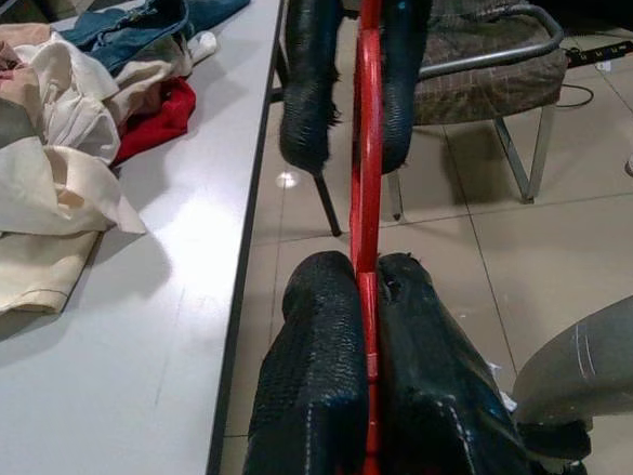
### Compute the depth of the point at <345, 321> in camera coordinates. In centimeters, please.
6.8

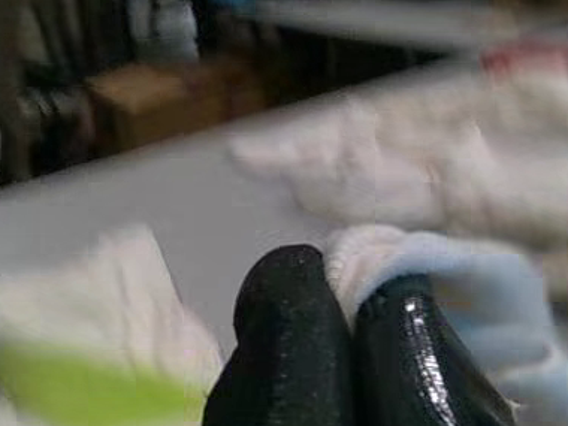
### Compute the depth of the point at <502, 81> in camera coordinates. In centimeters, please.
72.8

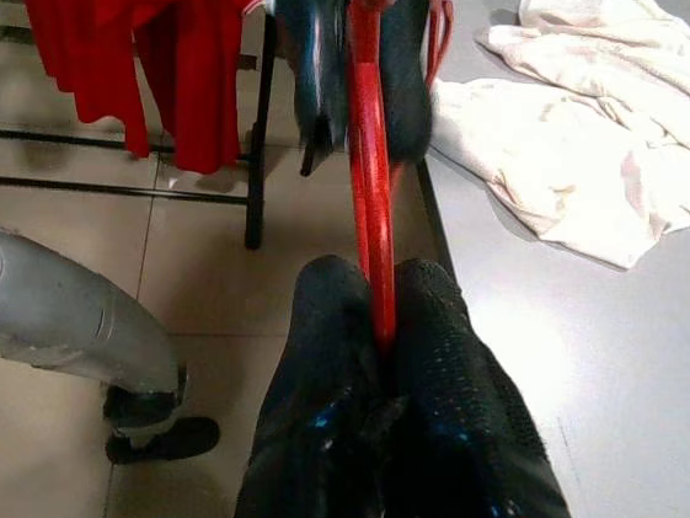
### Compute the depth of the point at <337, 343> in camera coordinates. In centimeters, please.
6.6

